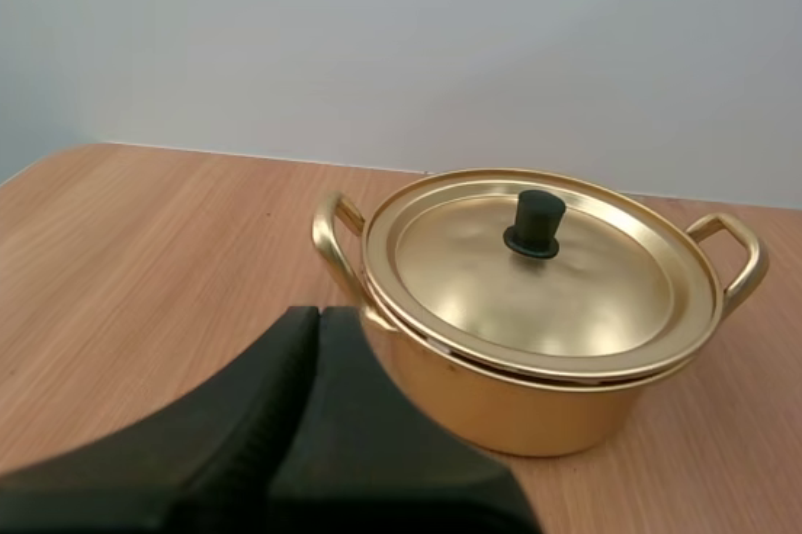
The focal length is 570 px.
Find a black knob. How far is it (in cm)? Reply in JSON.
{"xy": [529, 237], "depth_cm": 26.4}
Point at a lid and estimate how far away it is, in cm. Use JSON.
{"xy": [558, 280], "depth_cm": 25.2}
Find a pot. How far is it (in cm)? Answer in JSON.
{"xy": [526, 299], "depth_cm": 24.2}
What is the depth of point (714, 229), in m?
0.283
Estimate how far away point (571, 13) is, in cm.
42.4
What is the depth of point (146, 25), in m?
0.467
